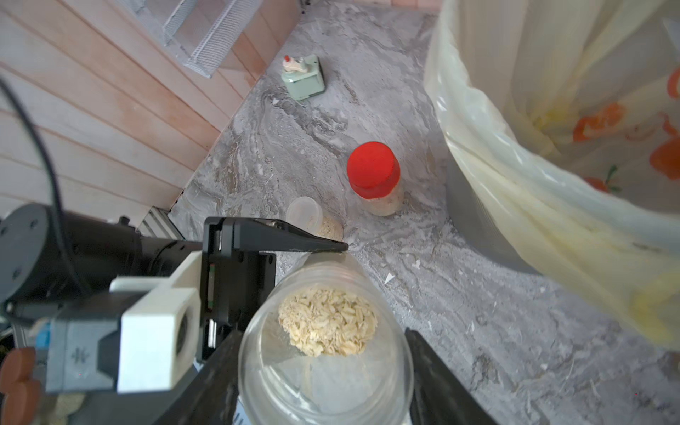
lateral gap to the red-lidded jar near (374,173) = right: 6cm
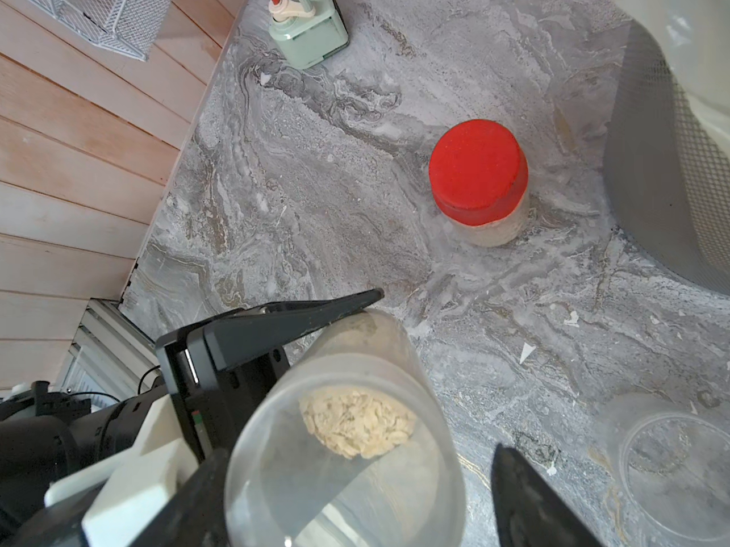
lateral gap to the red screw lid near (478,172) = right: 8cm
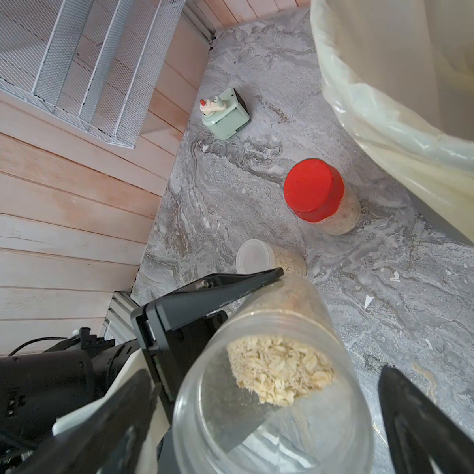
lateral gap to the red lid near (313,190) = right: 5cm
